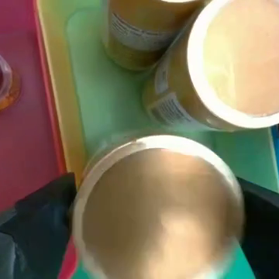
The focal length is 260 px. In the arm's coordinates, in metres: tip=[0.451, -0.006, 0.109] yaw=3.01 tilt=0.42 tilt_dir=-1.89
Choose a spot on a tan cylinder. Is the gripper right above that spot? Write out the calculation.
Tan cylinder: at (156, 205)
Going straight down, the gripper lands at: (150, 184)
Error right in the picture ≈ -0.004 m
Error up in the picture ≈ -0.003 m
Picture right, in the arm's axes = (cos(yaw), sin(yaw)) = (cos(3.01), sin(3.01)) = (-0.991, 0.131)
Picture up, in the arm's axes = (-sin(yaw), cos(yaw)) = (-0.131, -0.991)
Move = error right × picture right + error up × picture up = -0.004 × (-0.991, 0.131) + (-0.003) × (-0.131, -0.991) = (0.004, 0.002) m
Goal = tip + move = (0.451, -0.006) + (0.004, 0.002) = (0.455, -0.004) m
Distance to move = √(0.004² + 0.002²) = 0.004 m
Lined up (within 0.02 m)? 0.004 < 0.02, so yes
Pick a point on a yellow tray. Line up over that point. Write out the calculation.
Yellow tray: at (79, 108)
Going straight down, the gripper lands at: (150, 184)
Error right in the picture ≈ -0.041 m
Error up in the picture ≈ 0.050 m
Picture right, in the arm's axes = (cos(yaw), sin(yaw)) = (cos(3.01), sin(3.01)) = (-0.991, 0.131)
Picture up, in the arm's axes = (-sin(yaw), cos(yaw)) = (-0.131, -0.991)
Move = error right × picture right + error up × picture up = -0.041 × (-0.991, 0.131) + 0.050 × (-0.131, -0.991) = (0.034, -0.055) m
Goal = tip + move = (0.451, -0.006) + (0.034, -0.055) = (0.485, -0.061) m
Distance to move = √(0.034² + (-0.055)²) = 0.065 m
Lined up before the move (within 0.02 m)? 0.065 ≥ 0.02, so no
